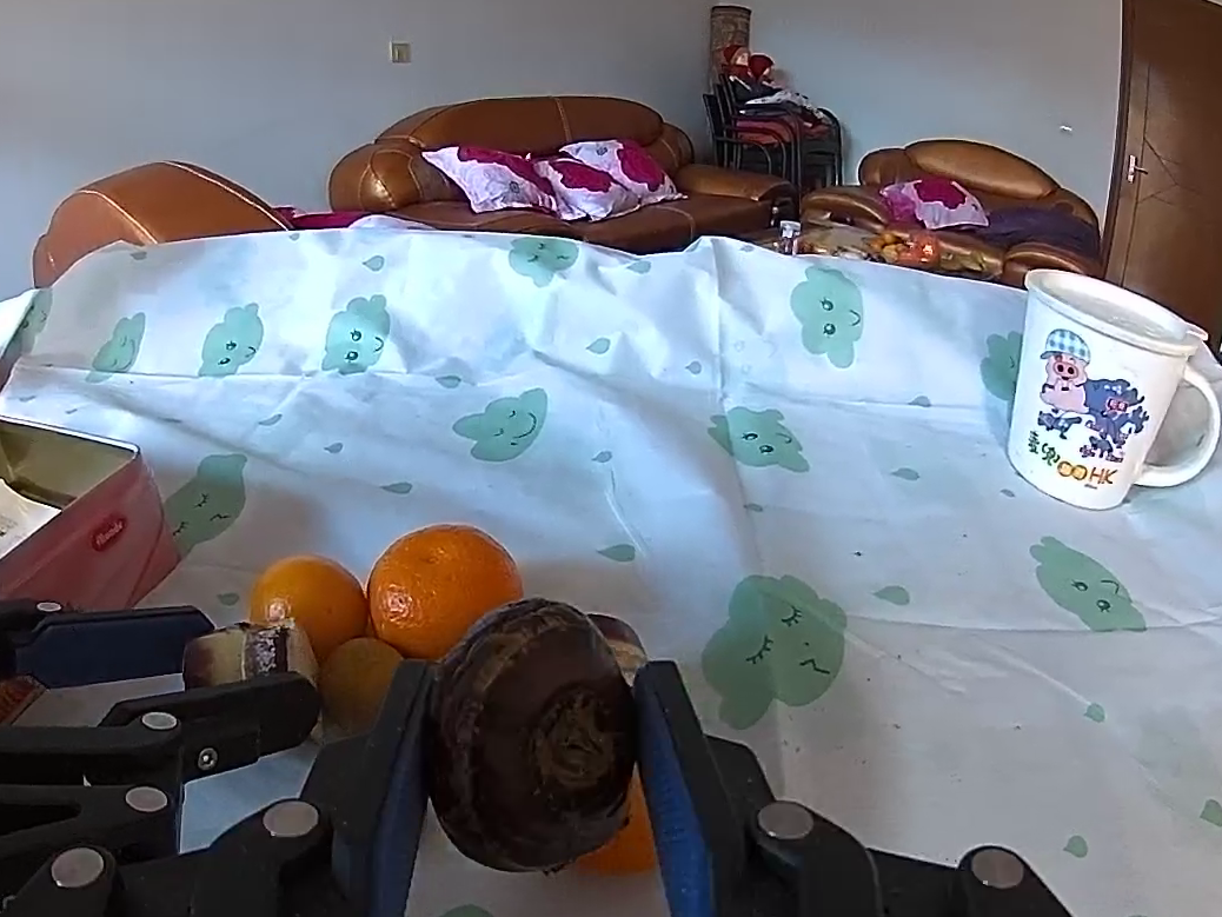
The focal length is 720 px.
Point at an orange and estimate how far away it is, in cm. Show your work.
Location: (439, 579)
Opposite edges: (373, 632), (494, 541)
Apparent size = √((494 − 373)² + (632 − 541)²) = 151 px
True size ≈ 4.4 cm
Distance from the camera = focal length × true size / apparent size = 720 × 4.4 / 151 = 21.0 cm
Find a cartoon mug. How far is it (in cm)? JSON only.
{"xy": [1107, 357], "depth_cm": 23.9}
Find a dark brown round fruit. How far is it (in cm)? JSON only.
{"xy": [531, 706], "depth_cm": 10.4}
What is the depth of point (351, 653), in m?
0.192
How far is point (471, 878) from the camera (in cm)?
15.4
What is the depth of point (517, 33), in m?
2.930
